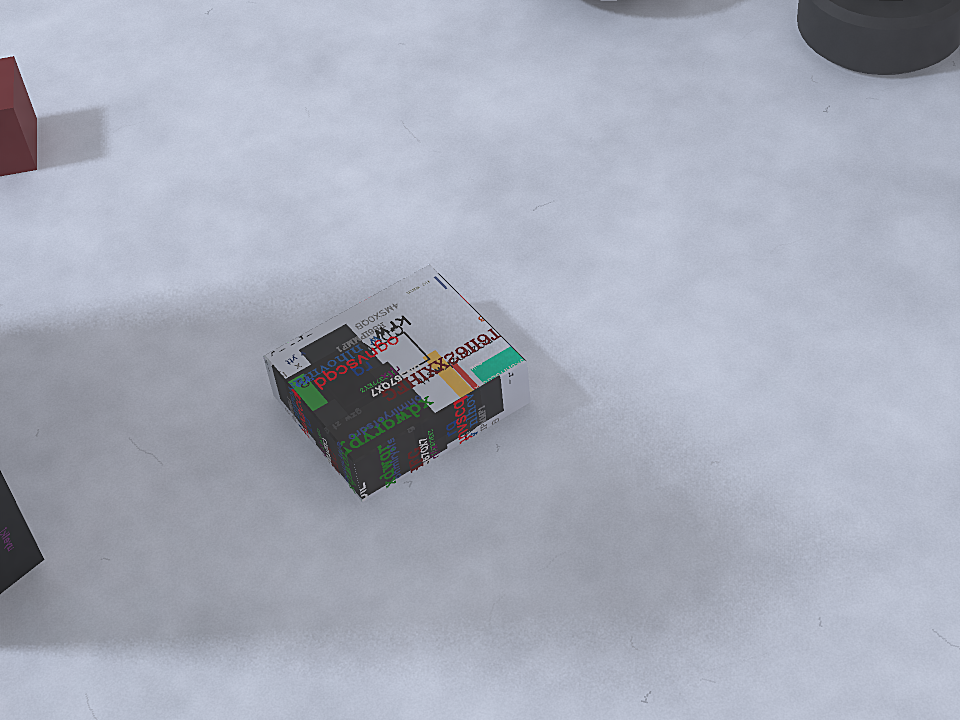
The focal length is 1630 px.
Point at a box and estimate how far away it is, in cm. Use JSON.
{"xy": [397, 381], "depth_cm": 66.7}
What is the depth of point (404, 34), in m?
0.86
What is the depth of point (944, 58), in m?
0.81
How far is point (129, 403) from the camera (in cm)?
70.7
